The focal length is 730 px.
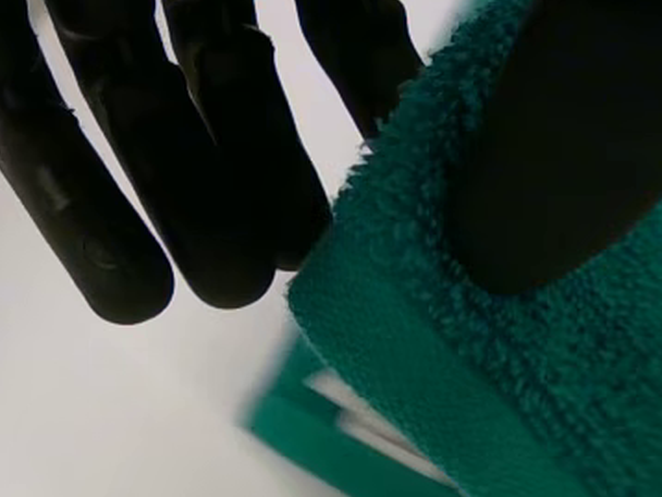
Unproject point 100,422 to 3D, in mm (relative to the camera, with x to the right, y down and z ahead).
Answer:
(-115, 87, 353)

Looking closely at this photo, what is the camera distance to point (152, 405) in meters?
0.336

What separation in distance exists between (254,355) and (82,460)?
111mm

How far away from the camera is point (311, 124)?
379 mm

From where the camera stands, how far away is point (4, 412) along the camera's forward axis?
1.333ft

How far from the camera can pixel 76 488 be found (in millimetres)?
341

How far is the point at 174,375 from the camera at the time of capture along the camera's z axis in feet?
1.109

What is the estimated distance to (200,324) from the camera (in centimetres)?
34.5

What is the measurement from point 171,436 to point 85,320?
11.4 cm

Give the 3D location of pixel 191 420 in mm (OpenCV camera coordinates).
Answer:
(-62, 77, 317)

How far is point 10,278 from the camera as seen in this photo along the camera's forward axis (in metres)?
0.477

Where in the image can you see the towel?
(590, 422)

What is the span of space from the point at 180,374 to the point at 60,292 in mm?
136

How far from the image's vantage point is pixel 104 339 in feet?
1.258
